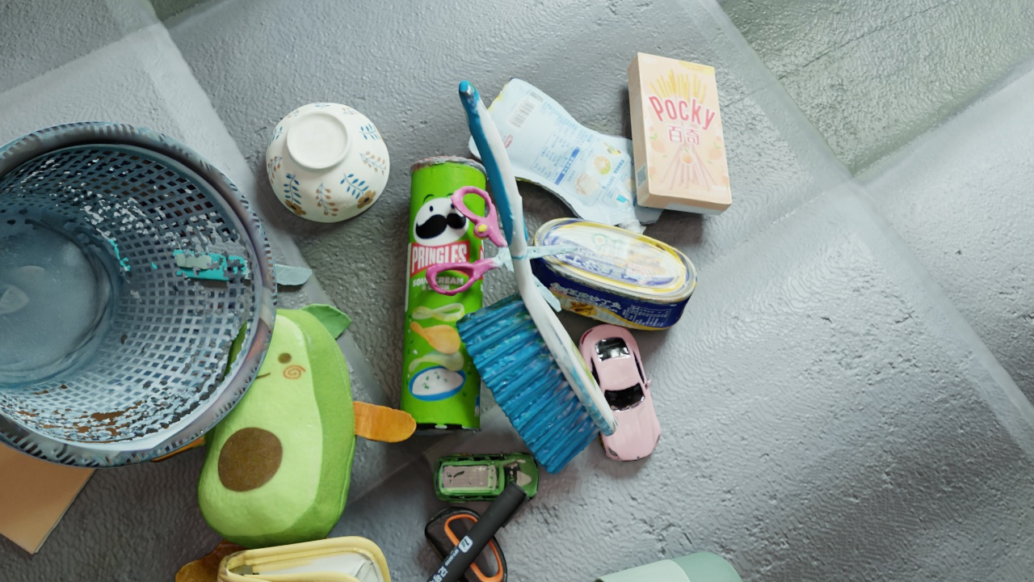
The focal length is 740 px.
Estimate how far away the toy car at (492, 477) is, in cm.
62.8
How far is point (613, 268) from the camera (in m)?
0.636
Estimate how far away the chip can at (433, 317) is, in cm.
64.6
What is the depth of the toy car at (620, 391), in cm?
65.3
